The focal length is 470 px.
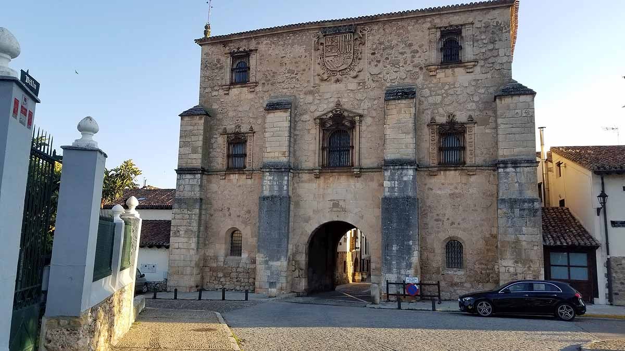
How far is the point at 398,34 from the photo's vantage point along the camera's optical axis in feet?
64.8

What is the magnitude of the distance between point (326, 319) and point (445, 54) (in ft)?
39.3

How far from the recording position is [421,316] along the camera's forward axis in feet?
45.5

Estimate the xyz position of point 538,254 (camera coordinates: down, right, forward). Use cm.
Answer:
(279, 794, 1662)

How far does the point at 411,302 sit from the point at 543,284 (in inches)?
187

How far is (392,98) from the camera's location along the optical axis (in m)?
18.8

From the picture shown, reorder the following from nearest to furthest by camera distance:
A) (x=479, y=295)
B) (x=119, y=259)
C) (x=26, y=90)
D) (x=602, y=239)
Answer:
(x=26, y=90) → (x=119, y=259) → (x=479, y=295) → (x=602, y=239)

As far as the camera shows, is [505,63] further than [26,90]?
Yes

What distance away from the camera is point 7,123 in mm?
4602

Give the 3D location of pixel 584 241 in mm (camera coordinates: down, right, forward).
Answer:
(2420, 10014, 17422)

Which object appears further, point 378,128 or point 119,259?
point 378,128

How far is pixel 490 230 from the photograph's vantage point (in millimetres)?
17641

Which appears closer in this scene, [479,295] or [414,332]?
[414,332]

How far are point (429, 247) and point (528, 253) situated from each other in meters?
3.45

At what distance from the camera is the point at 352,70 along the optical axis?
65.9 ft

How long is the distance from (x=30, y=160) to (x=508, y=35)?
17.7 m

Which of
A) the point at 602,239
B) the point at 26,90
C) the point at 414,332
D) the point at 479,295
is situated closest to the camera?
the point at 26,90

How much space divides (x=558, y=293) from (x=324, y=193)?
930cm

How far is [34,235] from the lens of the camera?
591 centimetres

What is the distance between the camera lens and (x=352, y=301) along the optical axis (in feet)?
63.0

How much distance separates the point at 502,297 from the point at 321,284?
32.8 ft

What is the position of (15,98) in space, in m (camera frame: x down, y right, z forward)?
(-0.77, -2.96, 4.71)

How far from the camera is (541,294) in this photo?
13.8m
